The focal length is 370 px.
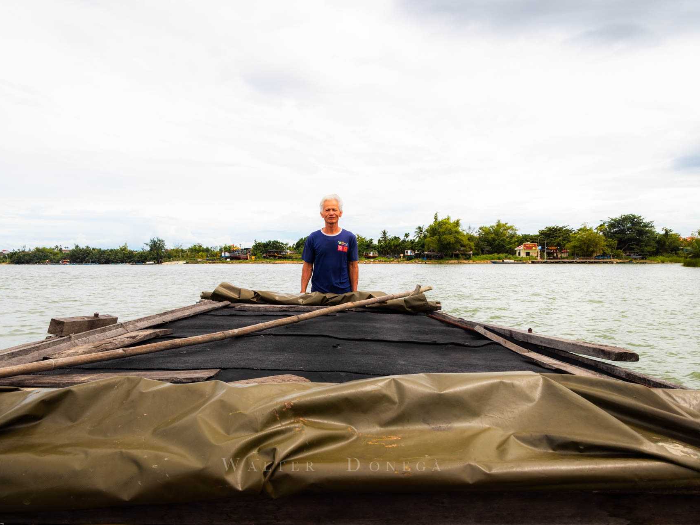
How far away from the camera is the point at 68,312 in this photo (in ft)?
36.6

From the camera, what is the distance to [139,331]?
3.07 meters

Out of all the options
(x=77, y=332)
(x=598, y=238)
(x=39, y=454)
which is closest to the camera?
(x=39, y=454)

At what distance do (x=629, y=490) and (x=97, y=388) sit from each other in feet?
5.38

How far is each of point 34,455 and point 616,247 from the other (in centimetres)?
9623

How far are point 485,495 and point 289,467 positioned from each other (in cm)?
56

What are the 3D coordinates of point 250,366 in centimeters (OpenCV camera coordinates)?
(-58, 61, 210)

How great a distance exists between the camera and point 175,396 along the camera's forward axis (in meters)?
1.23

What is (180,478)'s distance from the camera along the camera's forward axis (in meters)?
0.93

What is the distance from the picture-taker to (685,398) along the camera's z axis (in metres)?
1.29

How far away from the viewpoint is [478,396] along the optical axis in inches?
49.1

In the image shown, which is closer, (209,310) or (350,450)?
(350,450)

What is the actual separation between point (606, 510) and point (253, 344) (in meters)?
2.15

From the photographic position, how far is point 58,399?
3.83 feet

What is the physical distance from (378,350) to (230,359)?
102cm

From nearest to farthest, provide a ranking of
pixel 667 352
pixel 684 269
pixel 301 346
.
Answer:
pixel 301 346, pixel 667 352, pixel 684 269

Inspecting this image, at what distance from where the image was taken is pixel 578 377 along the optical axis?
1299 mm

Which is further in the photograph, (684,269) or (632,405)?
(684,269)

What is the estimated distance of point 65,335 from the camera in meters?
3.15

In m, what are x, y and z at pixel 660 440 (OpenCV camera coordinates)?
(0.91, 0.52, 1.12)

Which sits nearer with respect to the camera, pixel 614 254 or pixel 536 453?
pixel 536 453

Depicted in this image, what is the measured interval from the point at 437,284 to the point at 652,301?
11.0 meters

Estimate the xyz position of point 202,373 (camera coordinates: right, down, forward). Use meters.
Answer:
(-0.77, 0.58, 1.89)
